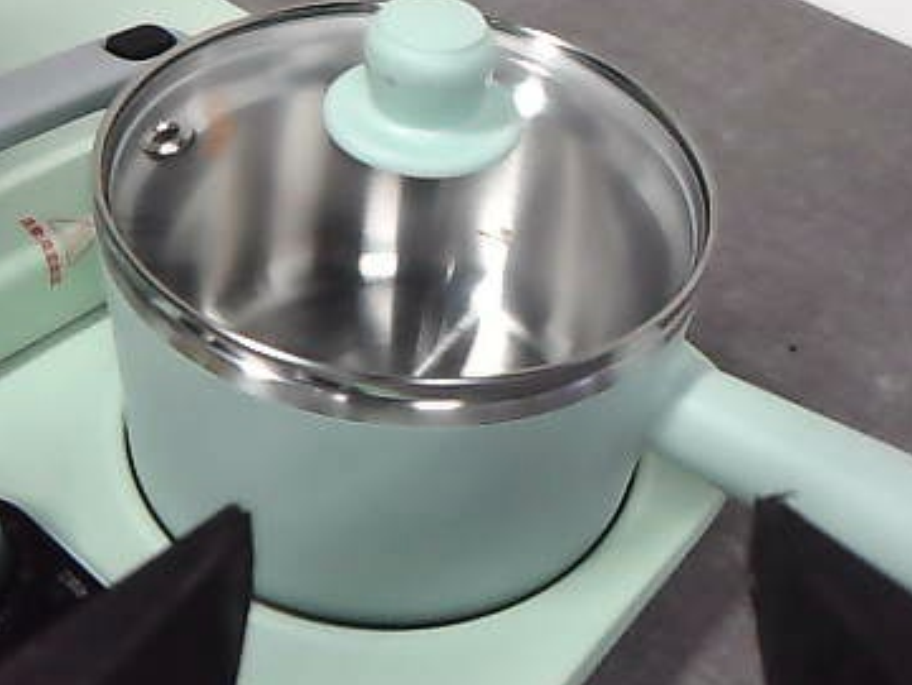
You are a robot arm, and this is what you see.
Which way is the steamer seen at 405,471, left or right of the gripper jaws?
Left.

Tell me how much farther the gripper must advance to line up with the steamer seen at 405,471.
Roughly 0.114 m.

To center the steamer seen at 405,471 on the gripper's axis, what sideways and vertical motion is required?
Left 0.022 m and down 0.061 m.

